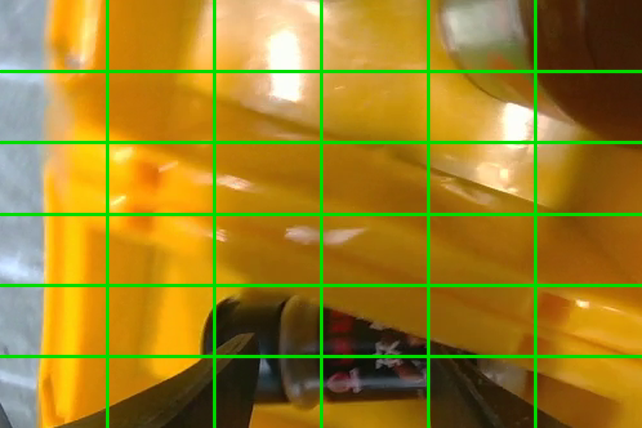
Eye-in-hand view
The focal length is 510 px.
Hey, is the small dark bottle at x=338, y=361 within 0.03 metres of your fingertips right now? yes
